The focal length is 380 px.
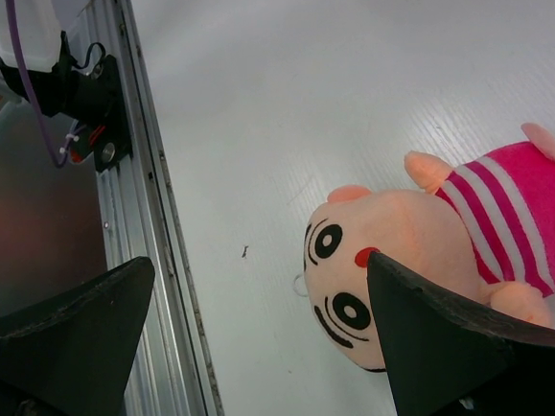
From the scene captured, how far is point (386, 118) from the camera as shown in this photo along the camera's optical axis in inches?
12.50

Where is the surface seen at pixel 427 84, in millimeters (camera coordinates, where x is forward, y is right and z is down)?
(306, 120, -99)

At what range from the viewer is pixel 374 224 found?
0.20m

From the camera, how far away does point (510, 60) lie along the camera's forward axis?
275mm

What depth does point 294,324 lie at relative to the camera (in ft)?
1.04

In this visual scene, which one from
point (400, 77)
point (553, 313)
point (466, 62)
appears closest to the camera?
point (553, 313)

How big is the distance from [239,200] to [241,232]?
1.32 inches

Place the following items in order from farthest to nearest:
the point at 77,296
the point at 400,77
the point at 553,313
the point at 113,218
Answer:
the point at 113,218 > the point at 400,77 > the point at 553,313 > the point at 77,296

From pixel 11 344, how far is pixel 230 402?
300mm

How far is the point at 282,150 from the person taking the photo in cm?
37.0

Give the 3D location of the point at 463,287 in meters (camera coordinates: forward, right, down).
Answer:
(0.196, 0.096, 0.041)

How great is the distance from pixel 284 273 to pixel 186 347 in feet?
0.45

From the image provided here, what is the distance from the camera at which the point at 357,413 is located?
0.27 m

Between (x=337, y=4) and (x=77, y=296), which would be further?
(x=337, y=4)

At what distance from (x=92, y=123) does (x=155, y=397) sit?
38.6 centimetres

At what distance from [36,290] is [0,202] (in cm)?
26.1

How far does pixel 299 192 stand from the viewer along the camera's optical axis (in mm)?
347

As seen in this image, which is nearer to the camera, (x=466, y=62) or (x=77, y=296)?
(x=77, y=296)

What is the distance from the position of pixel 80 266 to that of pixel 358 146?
1.333 feet

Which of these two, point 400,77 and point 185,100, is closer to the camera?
point 400,77

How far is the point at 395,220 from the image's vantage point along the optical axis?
0.20 meters

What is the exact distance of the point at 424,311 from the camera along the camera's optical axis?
9.4cm

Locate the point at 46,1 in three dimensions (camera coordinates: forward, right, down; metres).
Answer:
(0.381, -0.234, -0.210)
